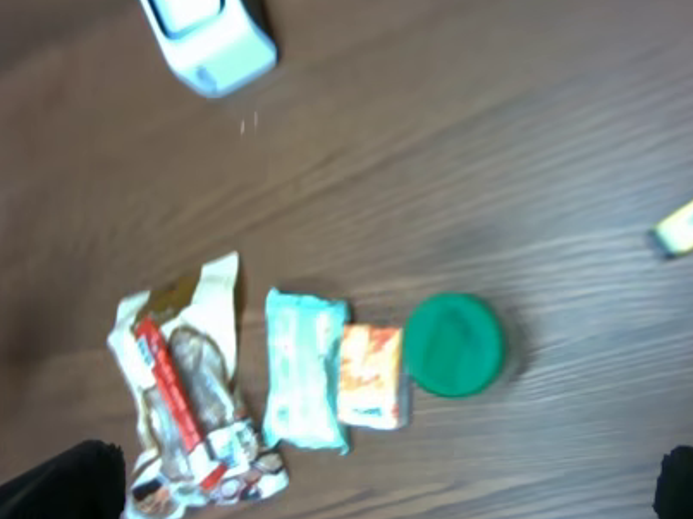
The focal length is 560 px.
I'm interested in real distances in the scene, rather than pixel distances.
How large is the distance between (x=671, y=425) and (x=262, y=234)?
36.1 cm

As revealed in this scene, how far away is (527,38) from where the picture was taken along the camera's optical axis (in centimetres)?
42.5

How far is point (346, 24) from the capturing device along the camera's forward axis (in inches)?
19.89

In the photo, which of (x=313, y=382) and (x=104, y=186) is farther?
(x=104, y=186)

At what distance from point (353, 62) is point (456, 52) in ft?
0.312

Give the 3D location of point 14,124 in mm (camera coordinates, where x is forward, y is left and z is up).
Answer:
(712, 401, 164)

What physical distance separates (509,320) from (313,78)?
11.07 inches

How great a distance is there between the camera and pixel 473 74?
44.2cm

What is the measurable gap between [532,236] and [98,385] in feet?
1.496

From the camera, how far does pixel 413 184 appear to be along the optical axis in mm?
455

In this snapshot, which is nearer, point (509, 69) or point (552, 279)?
point (552, 279)

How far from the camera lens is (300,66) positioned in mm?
524

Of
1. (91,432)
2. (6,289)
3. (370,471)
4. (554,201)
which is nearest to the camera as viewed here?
(554,201)

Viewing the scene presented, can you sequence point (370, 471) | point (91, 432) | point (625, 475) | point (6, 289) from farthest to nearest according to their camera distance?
1. point (6, 289)
2. point (91, 432)
3. point (370, 471)
4. point (625, 475)

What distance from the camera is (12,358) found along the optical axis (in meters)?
0.657

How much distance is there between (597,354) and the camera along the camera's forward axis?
14.68 inches

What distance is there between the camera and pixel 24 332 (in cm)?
65.4

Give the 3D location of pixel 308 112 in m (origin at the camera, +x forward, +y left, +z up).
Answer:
(0.512, 0.033, 0.133)

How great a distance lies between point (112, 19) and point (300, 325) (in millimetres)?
445

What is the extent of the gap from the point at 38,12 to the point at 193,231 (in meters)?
0.362

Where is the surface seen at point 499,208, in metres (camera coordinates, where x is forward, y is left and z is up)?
(0.419, -0.118, 0.039)

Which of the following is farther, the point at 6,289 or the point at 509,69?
the point at 6,289

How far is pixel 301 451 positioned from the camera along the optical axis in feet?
1.549
